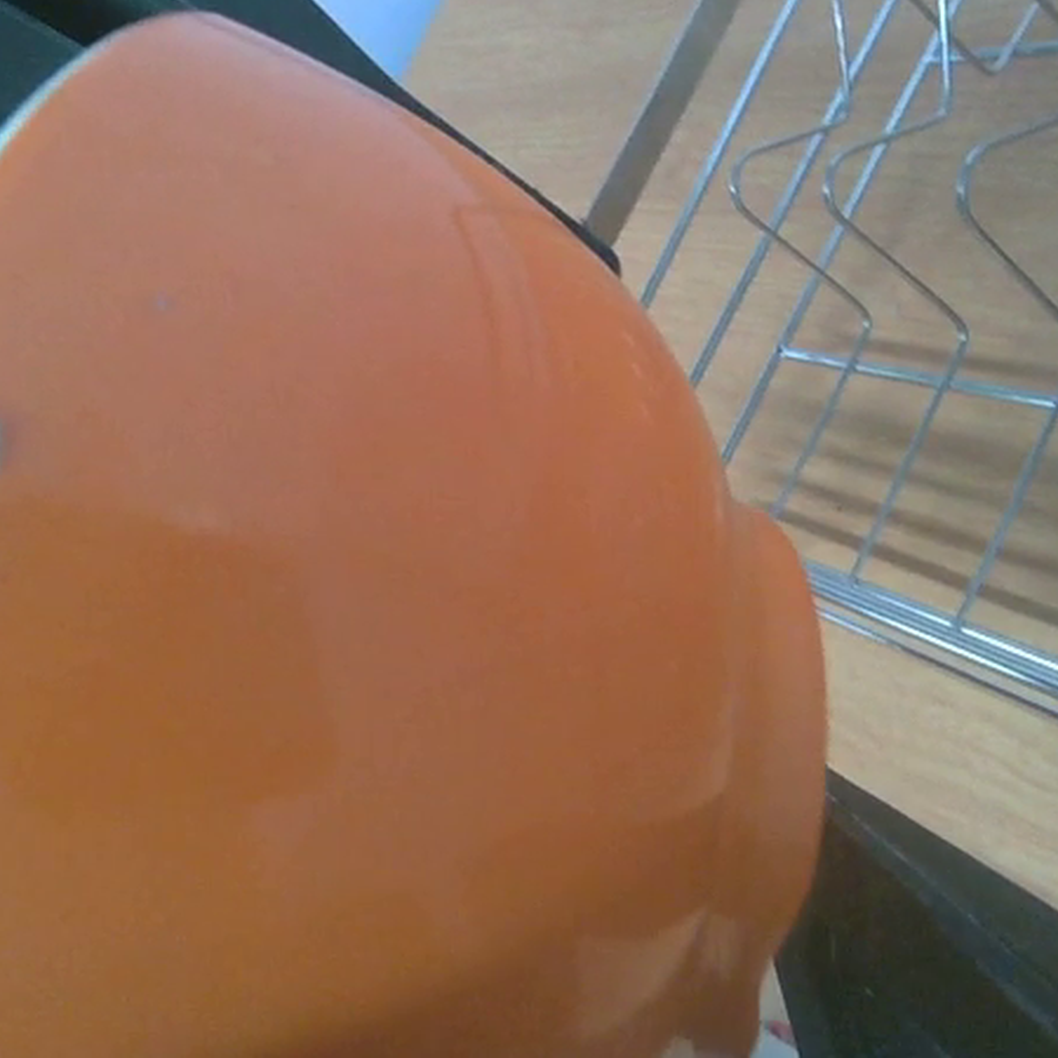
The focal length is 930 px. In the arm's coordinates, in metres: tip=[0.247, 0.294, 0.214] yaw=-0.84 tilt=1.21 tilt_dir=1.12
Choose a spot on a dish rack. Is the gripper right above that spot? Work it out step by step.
Dish rack: at (941, 410)
Going straight down, the gripper lands at: (1041, 983)
Offset right in the picture ≈ 0.027 m (as if seen from straight overhead; perspective puts the point's pixel left of the landing spot)
Offset up in the picture ≈ 0.153 m
Picture right, in the arm's axes = (cos(yaw), sin(yaw)) = (cos(-0.84), sin(-0.84)) = (0.667, -0.745)
Picture up, in the arm's axes = (-sin(yaw), cos(yaw)) = (0.745, 0.667)
Move = offset right · picture right + offset up · picture up = 0.027 · (0.667, -0.745) + 0.153 · (0.745, 0.667) = (0.132, 0.082) m
New position = tip + move = (0.247, 0.294) + (0.132, 0.082) = (0.379, 0.376) m
Distance to move = √(0.132² + 0.082²) = 0.155 m
Lined up (within 0.02 m)? 0.155 ≥ 0.02, so no
